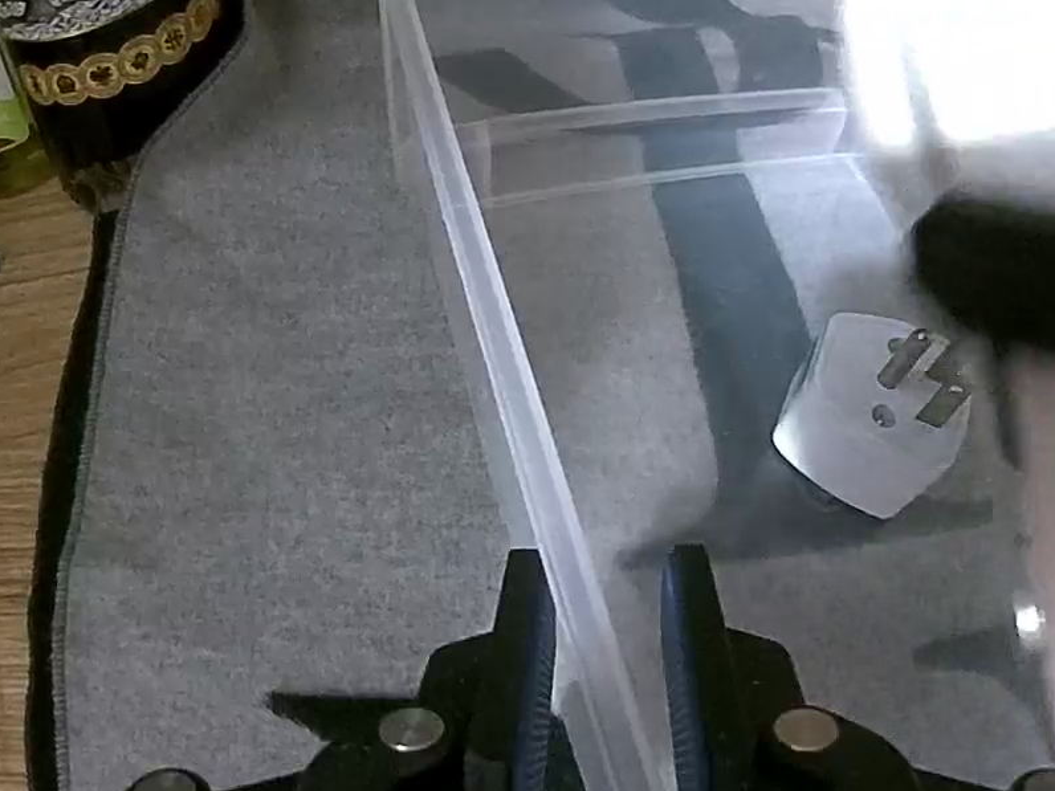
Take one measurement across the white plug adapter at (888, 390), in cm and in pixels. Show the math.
Physical size ≈ 4.4 cm
Edges: (835, 499), (921, 326)
Size in the image = √((921 - 835)² + (499 - 326)²) = 193 px
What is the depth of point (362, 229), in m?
0.213
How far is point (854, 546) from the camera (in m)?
0.181
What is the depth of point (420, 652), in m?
0.157
